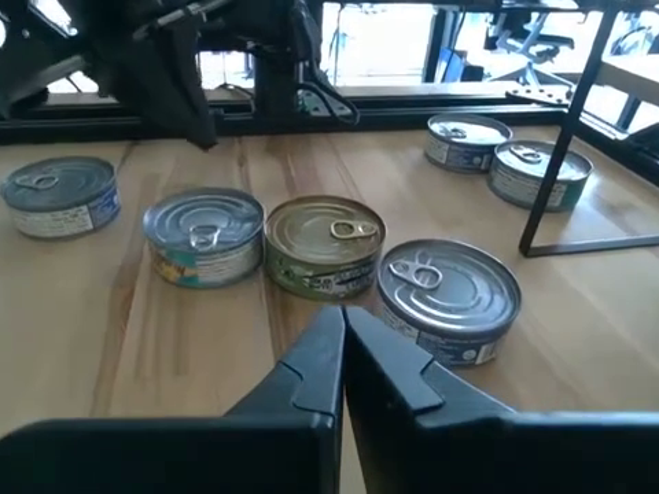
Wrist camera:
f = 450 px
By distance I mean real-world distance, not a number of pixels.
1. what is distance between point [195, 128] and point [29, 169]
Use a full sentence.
A straight line from point [195, 128] to point [29, 169] would be 179 millimetres long.
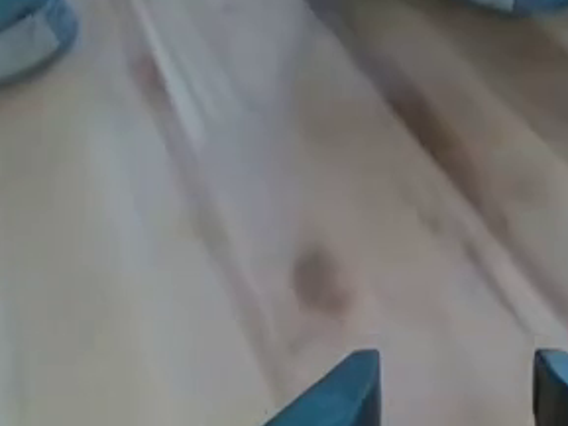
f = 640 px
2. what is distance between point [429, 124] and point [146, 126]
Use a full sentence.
A straight line from point [429, 124] to point [146, 126] would be 140 millimetres long.
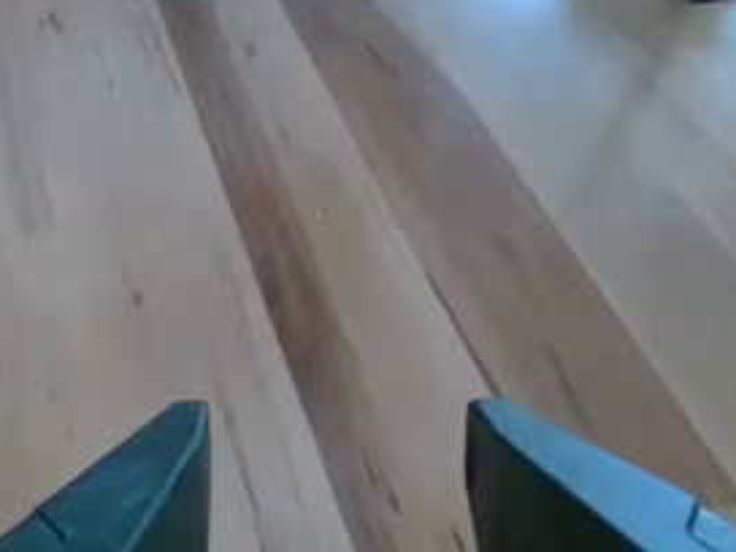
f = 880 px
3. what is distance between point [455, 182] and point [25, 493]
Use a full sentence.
A straight line from point [455, 182] to point [25, 493] would be 149 millimetres long.
